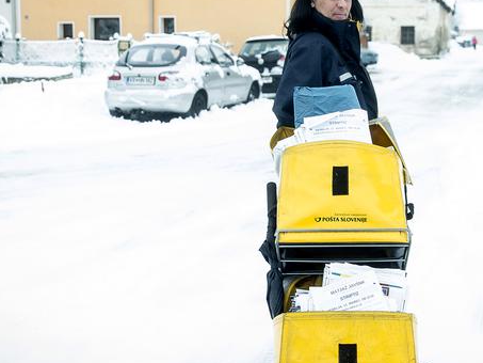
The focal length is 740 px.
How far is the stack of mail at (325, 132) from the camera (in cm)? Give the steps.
Endpoints: (272, 152), (369, 123)
Real size ≈ 37.5 cm
Size in the image = √((369 - 272)² + (152 - 123)²) = 101 px
Distance = focal length × real size / size in the image = 740 × 37.5 / 101 = 274.8 cm
